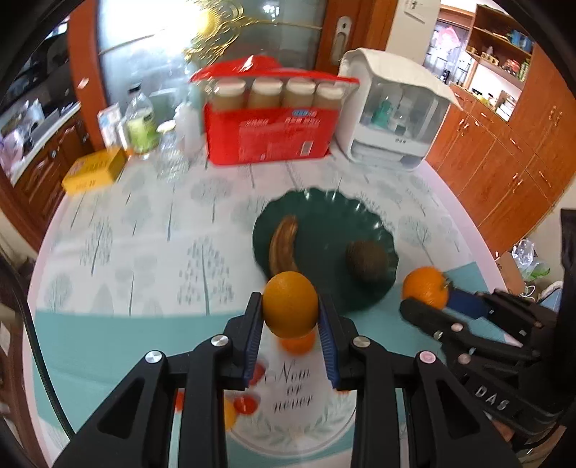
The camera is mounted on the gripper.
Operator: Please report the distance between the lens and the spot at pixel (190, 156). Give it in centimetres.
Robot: 47.1 centimetres
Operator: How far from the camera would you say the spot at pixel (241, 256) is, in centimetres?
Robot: 33.7 centimetres
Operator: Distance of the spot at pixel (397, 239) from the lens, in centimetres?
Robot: 39.8 centimetres
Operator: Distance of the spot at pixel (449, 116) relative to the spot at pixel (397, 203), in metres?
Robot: 1.852 metres
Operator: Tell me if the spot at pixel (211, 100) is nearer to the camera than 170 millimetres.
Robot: No
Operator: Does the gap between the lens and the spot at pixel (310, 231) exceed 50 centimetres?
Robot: No
